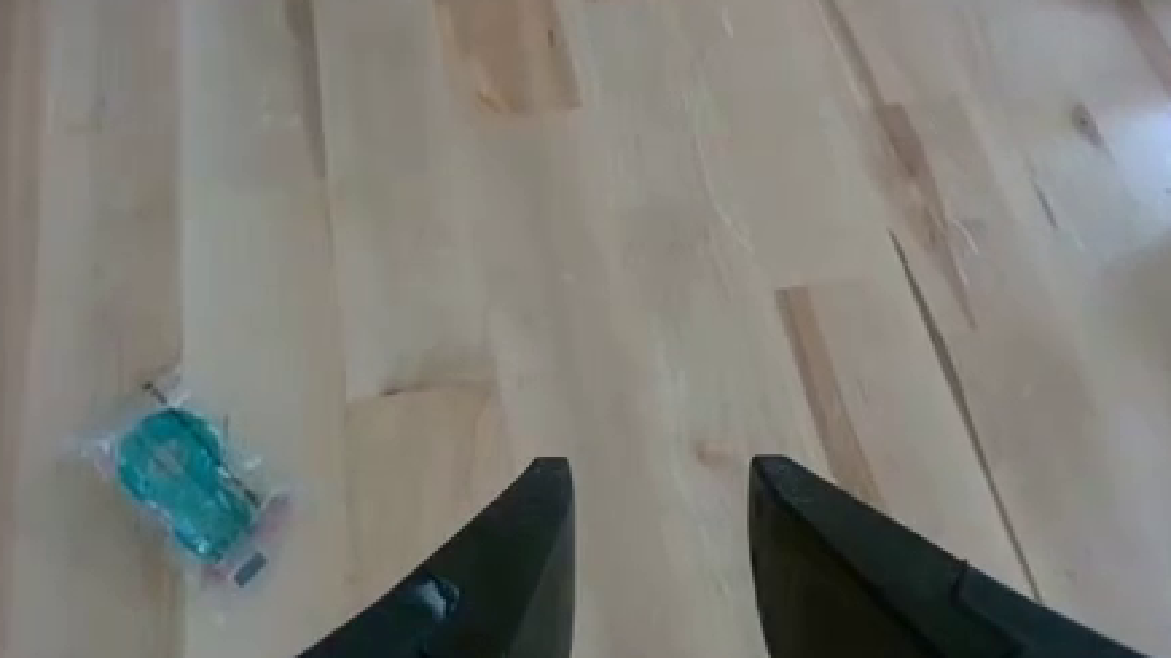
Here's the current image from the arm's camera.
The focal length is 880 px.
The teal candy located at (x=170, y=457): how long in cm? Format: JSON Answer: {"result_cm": 4.2}
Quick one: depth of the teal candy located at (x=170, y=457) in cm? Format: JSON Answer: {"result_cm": 22.9}
